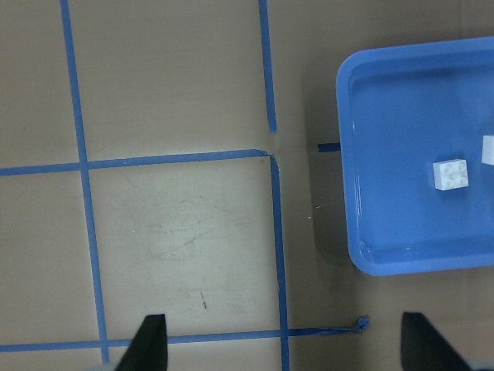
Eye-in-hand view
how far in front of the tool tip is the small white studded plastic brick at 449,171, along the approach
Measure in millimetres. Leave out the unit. 308
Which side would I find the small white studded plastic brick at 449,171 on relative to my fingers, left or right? right
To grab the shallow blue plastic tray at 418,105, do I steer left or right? right
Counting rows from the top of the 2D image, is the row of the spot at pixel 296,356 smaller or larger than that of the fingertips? larger
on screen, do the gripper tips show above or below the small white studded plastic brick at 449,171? below
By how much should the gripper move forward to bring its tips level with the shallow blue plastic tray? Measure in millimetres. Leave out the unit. 329
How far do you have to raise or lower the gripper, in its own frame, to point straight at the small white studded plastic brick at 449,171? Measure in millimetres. 32 up
